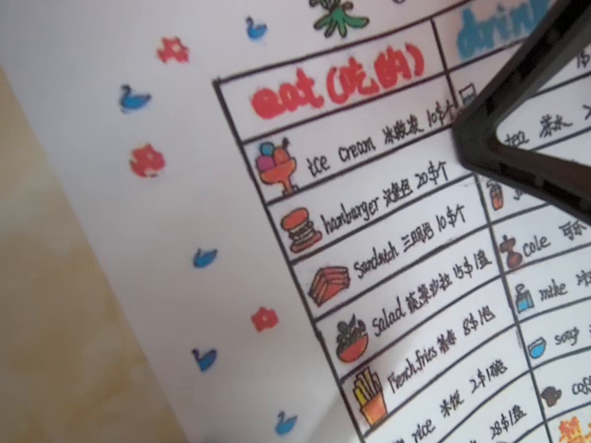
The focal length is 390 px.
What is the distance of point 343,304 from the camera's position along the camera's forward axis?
11.3cm

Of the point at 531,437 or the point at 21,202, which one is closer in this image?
the point at 21,202

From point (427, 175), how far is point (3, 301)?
4.41 inches

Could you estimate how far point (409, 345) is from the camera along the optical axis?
0.120m

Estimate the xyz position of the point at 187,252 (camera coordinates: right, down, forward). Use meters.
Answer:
(-0.025, 0.007, 0.099)

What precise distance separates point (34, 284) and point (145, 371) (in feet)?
0.094

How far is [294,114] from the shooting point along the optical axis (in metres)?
0.109

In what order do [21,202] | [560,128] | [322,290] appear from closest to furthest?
[21,202], [322,290], [560,128]

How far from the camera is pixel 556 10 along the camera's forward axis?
86 mm

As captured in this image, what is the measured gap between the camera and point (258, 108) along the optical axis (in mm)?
105

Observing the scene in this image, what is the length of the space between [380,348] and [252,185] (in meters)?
0.060

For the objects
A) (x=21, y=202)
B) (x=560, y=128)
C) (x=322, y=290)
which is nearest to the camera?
(x=21, y=202)

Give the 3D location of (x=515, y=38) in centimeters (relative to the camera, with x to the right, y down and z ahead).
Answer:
(8.2, -6.4, 13.7)

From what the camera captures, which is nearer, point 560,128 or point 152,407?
point 152,407

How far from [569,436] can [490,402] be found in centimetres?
4.9

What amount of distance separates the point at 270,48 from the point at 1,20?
0.181 feet

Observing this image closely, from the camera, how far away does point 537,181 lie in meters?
0.105

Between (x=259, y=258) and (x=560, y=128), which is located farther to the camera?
(x=560, y=128)

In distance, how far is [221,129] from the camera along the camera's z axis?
10.2 centimetres

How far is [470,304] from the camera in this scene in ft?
0.421

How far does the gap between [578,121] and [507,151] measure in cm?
5.3

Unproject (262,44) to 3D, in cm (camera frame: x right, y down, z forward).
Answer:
(-0.8, -4.3, 10.6)

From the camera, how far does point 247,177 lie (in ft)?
0.342
